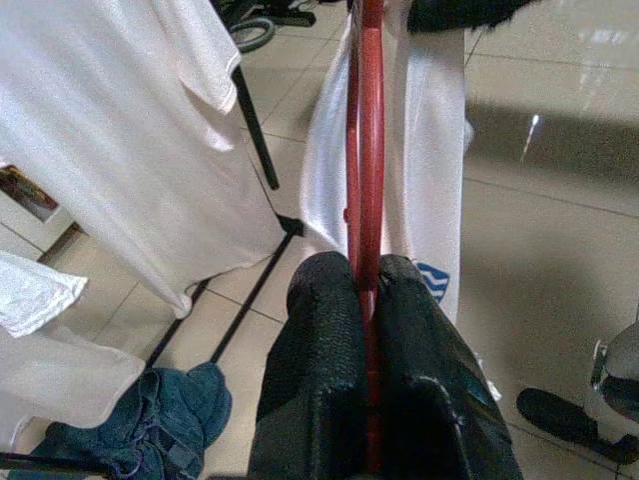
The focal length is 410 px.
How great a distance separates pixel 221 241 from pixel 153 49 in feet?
1.519

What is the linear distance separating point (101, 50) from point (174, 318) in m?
0.666

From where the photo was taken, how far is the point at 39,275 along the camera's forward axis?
44.3 cm

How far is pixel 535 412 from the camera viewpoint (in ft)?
2.387

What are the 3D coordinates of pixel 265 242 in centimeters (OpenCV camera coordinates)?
(-14.0, -0.1, 101.0)

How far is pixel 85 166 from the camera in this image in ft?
2.135

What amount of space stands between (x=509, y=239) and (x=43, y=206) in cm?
122.8

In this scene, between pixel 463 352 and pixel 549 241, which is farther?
pixel 549 241

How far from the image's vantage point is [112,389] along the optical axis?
2.221ft

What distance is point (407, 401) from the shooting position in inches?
2.39

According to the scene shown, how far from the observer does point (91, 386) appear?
25.20 inches

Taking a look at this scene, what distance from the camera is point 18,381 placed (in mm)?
546

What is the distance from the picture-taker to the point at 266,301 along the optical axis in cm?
97.6

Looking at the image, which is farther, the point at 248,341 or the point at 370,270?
the point at 248,341

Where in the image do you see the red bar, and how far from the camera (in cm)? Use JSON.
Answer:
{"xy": [370, 151], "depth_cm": 7.9}

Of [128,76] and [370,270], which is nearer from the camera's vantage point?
[370,270]

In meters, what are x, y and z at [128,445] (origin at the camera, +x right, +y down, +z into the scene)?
(-0.405, 0.423, 0.849)

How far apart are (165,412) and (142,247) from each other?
36.4cm
